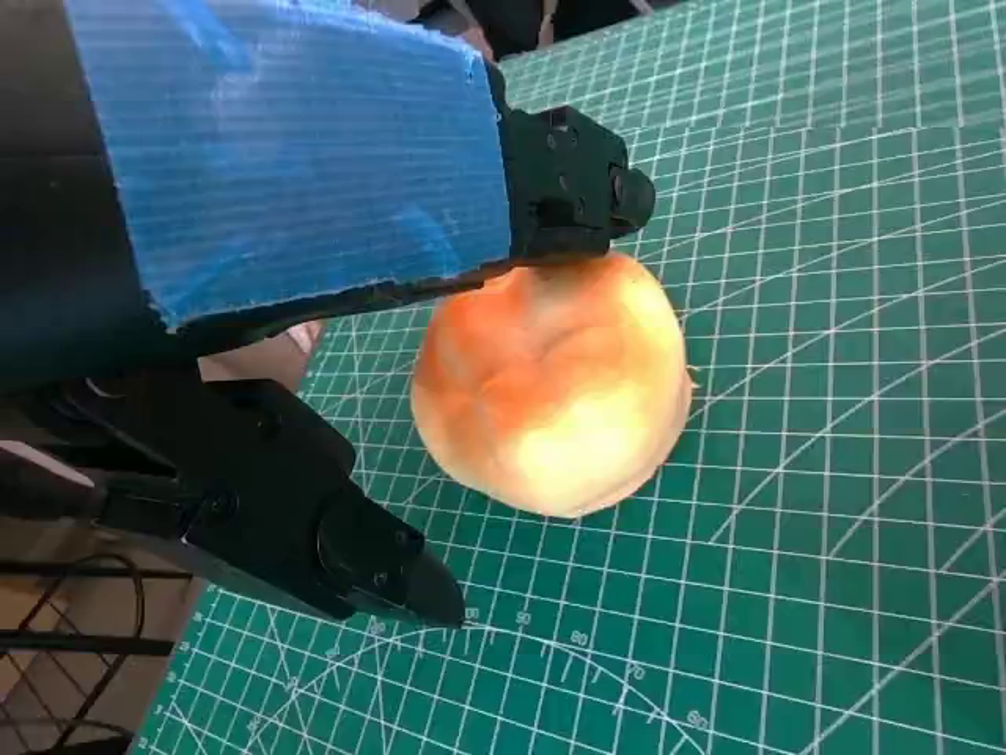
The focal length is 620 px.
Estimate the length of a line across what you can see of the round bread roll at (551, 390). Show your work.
True span ≈ 6.8 cm
Edge pixels: (415, 418), (685, 364)
Span in the image = √((685 − 415)² + (418 − 364)²) = 275 px
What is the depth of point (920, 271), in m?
0.158
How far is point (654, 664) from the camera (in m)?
0.139
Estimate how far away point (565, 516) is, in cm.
16.4
